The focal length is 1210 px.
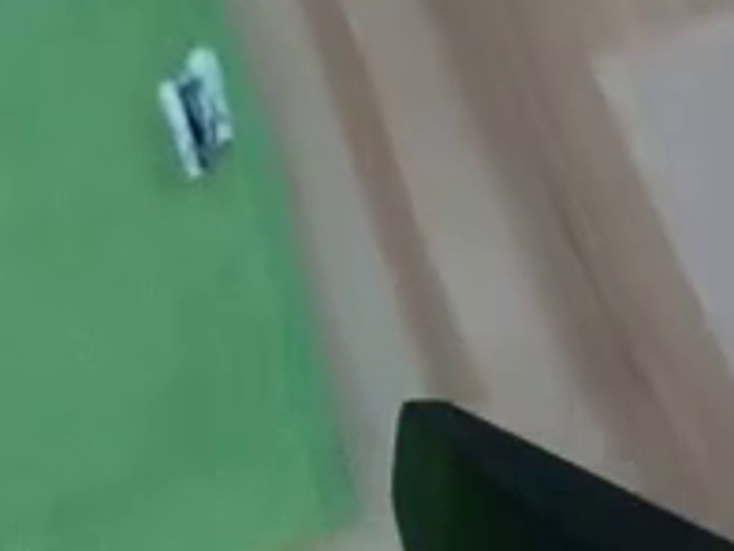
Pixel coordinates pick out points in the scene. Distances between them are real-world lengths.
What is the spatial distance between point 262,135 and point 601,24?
3.04 inches

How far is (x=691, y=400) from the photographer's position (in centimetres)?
25.8

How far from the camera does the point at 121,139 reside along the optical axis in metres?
0.273

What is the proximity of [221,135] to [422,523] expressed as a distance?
0.594 ft

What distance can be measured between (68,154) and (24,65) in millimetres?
27

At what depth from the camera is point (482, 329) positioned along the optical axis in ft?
0.858

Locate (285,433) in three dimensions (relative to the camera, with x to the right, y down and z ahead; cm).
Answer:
(-1.8, 3.3, 25.3)

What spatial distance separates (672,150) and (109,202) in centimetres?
11.9

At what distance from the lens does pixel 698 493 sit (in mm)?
252

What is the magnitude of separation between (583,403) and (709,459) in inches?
0.96

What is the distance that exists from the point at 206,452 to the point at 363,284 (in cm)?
4.9

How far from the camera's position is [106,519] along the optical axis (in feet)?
0.809

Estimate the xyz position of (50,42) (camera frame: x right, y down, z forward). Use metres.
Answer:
(-0.075, -0.056, 0.280)

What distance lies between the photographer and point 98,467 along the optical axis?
0.250 m

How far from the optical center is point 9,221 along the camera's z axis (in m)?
0.266

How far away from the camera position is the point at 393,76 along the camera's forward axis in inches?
11.04

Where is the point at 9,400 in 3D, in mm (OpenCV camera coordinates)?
(-77, 27, 254)

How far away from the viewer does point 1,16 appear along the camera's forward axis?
282 millimetres
